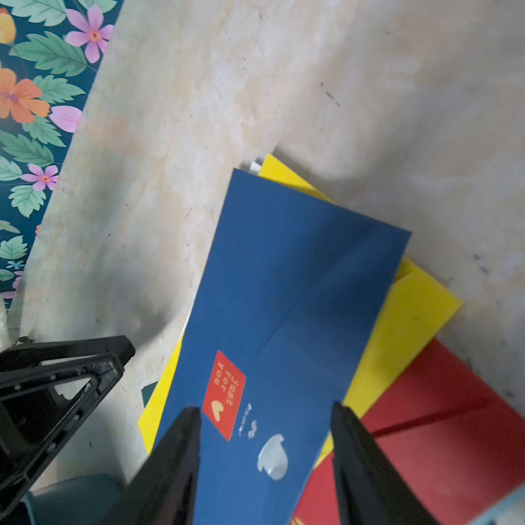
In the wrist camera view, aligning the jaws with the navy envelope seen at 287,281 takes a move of 1cm right and 2cm up.
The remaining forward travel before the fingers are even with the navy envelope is 5cm.
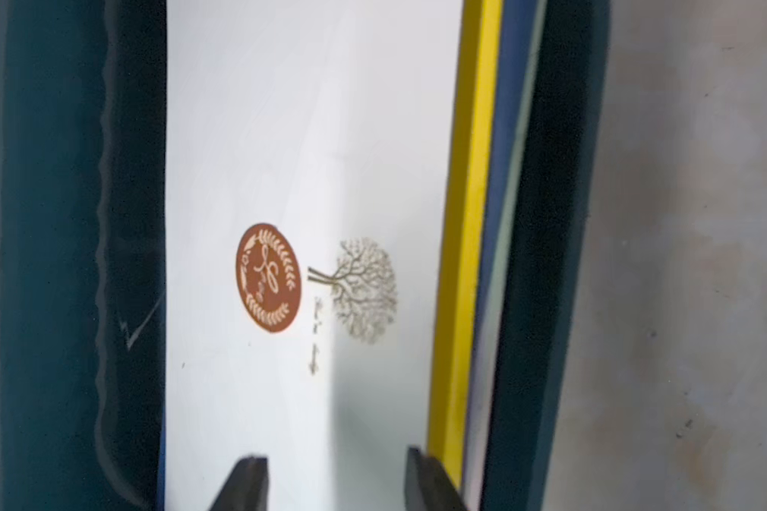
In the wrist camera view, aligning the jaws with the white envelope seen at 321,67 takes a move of 0cm left and 6cm up.
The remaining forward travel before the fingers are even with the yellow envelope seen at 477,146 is 3cm.
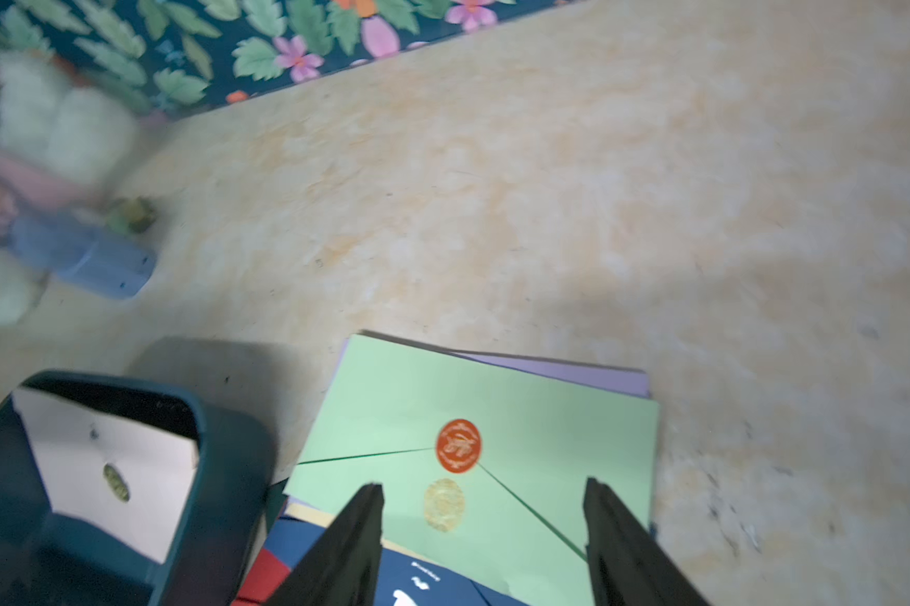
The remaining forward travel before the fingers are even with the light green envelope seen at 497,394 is 12cm.
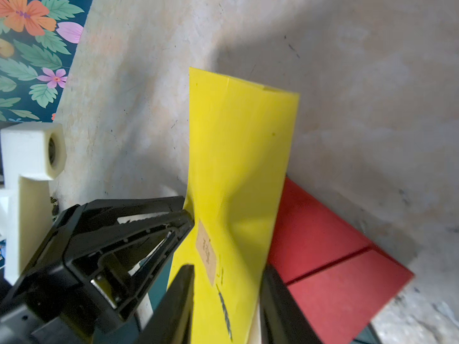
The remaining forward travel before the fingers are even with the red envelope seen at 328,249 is 2cm.
